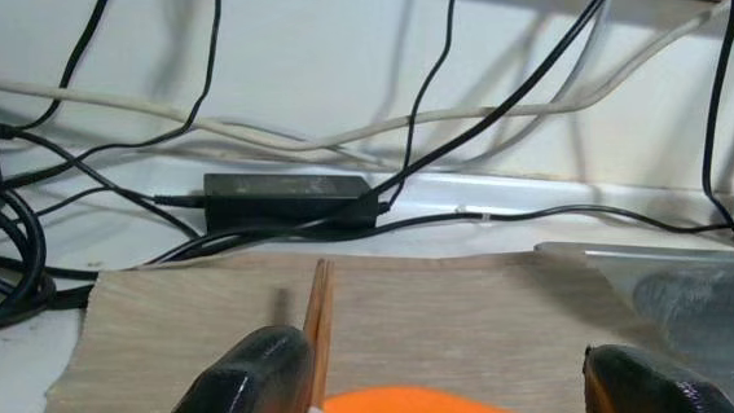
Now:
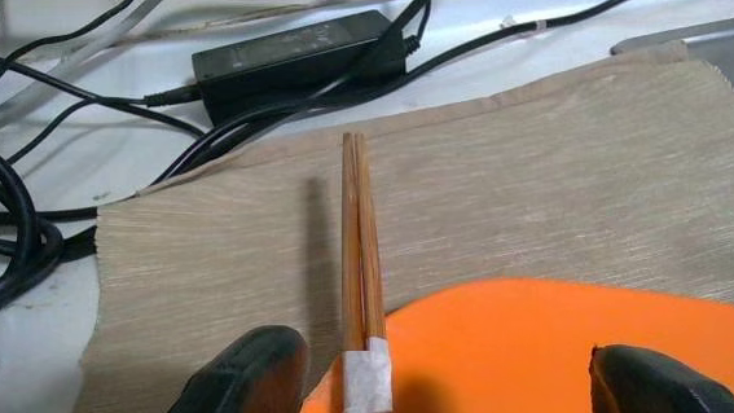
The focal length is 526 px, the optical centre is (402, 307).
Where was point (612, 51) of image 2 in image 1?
[535, 247]
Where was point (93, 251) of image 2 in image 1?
[81, 306]
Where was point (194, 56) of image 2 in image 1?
[206, 175]
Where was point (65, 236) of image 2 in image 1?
[58, 288]
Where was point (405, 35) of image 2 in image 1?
[380, 200]
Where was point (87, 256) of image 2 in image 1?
[71, 309]
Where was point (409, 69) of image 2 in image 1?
[378, 225]
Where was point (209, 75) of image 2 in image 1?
[215, 192]
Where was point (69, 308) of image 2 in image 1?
[43, 348]
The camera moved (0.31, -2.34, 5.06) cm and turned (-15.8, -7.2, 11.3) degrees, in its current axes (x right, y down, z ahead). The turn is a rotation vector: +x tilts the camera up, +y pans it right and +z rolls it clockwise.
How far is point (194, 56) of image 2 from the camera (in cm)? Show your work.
Match in image 1: (206, 175)
Lens distortion: small
Corrected for the turn = (206, 175) rotated by (15.8, 7.2, -11.3) degrees = (224, 55)
Parallax in x = 224 - 194 = 30 px
Pixels from centre = 224 - 402 = -178 px
Depth = (focal length * move right - pixels from centre * move ahead) / parallax = (526 * 0.31 - (-178) * 5.06) / 30 = (163.06 - (-900.68)) / 30 = 1063.74 / 30 = 35.5 cm
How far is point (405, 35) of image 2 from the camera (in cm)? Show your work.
Match in image 1: (380, 200)
Lens distortion: small
Corrected for the turn = (380, 200) rotated by (15.8, 7.2, -11.3) degrees = (409, 37)
Parallax in x = 409 - 405 = 4 px, too small to triangulate
Estimated depth: about 35.5 cm
